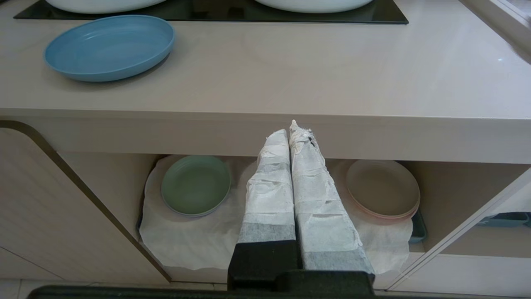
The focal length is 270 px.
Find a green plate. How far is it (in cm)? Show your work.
Pixel: (195, 184)
Edge pixels: (160, 185), (230, 185)
Apparent span = 230 − 160 = 70 px
Actual span ≈ 19.5 cm
Depth = focal length × actual span ÷ apparent span = 270 × 19.5 ÷ 70 = 75.2 cm
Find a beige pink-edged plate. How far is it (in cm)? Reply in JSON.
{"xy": [382, 187], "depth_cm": 72.5}
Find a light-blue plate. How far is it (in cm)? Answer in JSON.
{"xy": [109, 46], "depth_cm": 44.1}
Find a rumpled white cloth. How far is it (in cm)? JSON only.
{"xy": [195, 241], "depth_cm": 70.2}
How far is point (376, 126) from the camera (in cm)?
33.8
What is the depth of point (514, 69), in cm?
39.7
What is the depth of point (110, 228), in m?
0.604
